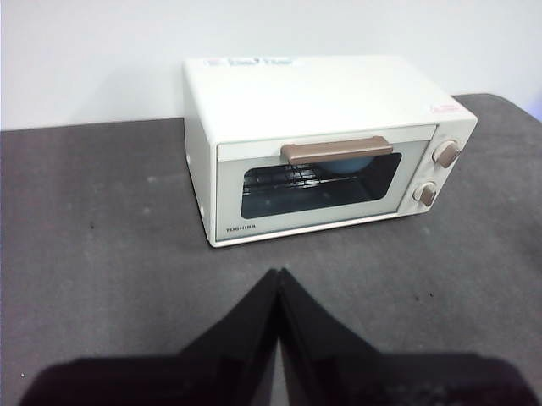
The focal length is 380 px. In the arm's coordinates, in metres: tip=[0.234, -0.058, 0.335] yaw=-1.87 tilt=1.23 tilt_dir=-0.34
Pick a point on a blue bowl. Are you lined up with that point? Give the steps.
Blue bowl: pixel (347, 165)
Where the gripper would land, going straight down: below the image
Gap right in the image ≈ 0.117 m
Gap up in the image ≈ 0.352 m
Image right, in the arm's axes = (cos(yaw), sin(yaw)) = (cos(-1.87), sin(-1.87)) = (-0.295, -0.956)
Image up, in the arm's axes = (-sin(yaw), cos(yaw)) = (0.956, -0.295)
Move = gap right * image right + gap up * image up = 0.117 * (-0.295, -0.956) + 0.352 * (0.956, -0.295) = (0.302, -0.216) m
Goal = tip + move = (0.234, -0.058) + (0.302, -0.216) = (0.536, -0.274) m
Distance to move = sqrt(0.302^2 + (-0.216)^2) = 0.371 m
Lined up (within 0.02 m)? 0.371 >= 0.02, so no
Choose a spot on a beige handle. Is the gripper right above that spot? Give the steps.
Beige handle: pixel (336, 150)
Where the gripper would land, going straight down: below the image
Gap right in the image ≈ 0.083 m
Gap up in the image ≈ 0.292 m
Image right, in the arm's axes = (cos(yaw), sin(yaw)) = (cos(-1.87), sin(-1.87)) = (-0.295, -0.956)
Image up, in the arm's axes = (-sin(yaw), cos(yaw)) = (0.956, -0.295)
Move = gap right * image right + gap up * image up = 0.083 * (-0.295, -0.956) + 0.292 * (0.956, -0.295) = (0.255, -0.165) m
Goal = tip + move = (0.234, -0.058) + (0.255, -0.165) = (0.489, -0.223) m
Distance to move = sqrt(0.255^2 + (-0.165)^2) = 0.304 m
Lined up (within 0.02 m)? 0.304 >= 0.02, so no
